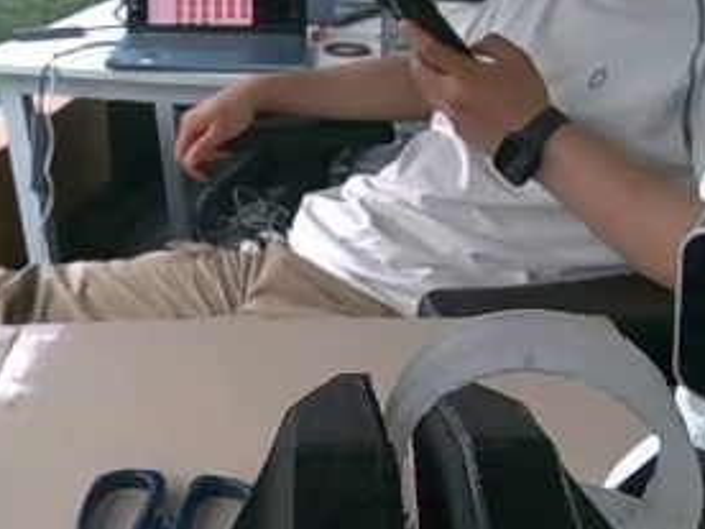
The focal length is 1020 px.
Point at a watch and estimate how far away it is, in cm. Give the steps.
Position in the image: (517, 159)
Opposite edges: (504, 178), (551, 108)
Size in the image = √((551 - 504)² + (178 - 108)²) = 84 px
Physical size ≈ 6.9 cm
Distance = focal length × physical size / size in the image = 1020 × 6.9 / 84 = 83.8 cm
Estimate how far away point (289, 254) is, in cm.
100.7
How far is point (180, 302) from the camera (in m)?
1.032
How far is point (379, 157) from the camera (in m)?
1.146
